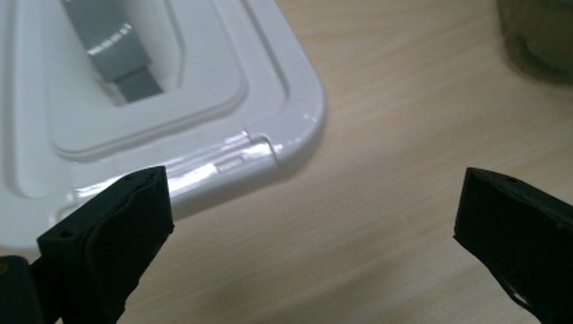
| point (375,211) observed depth (m) | 0.140 |
| measured depth of point (506,232) (m) | 0.073 |
| camera range to point (523,249) (m) | 0.069 |
| foreground pick, point (358,207) vs point (558,41) | point (358,207) |
